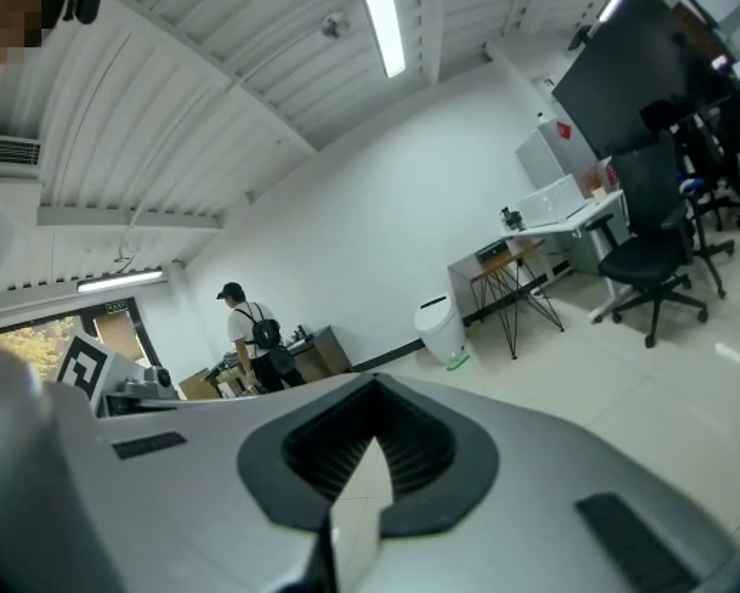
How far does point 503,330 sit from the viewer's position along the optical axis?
6.176 feet

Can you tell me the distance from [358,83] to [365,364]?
3274mm

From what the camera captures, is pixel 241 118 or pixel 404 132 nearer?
pixel 241 118

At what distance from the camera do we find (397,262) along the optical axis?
2.39m

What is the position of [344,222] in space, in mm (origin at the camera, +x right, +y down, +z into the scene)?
(-304, -860, 2418)

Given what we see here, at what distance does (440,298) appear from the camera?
7.042 feet

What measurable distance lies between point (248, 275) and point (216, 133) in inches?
74.95

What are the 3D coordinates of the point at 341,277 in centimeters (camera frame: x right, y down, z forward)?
(-34.5, -23.1, 257.4)

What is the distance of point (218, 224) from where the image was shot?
277.6 centimetres

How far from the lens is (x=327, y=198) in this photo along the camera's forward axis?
239.7 cm

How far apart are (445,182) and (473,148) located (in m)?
0.52

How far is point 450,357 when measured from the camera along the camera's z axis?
1892 mm

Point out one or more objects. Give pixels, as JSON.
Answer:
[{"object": "long strip light", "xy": [378, 5]}]

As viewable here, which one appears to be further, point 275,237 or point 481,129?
point 275,237

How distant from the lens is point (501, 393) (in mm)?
1261

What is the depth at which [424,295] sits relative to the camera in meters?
2.41

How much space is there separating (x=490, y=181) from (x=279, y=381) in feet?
9.94

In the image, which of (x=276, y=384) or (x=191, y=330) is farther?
(x=191, y=330)
